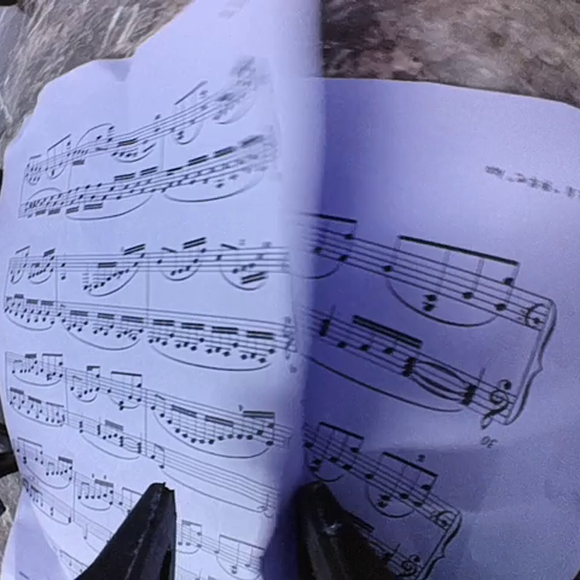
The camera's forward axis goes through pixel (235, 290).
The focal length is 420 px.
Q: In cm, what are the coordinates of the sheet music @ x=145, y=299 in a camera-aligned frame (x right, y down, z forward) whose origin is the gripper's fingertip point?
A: -2.9, -4.9, 3.6
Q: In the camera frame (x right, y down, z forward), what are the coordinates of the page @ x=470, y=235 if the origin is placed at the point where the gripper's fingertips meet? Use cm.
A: 4.6, -6.3, -2.1
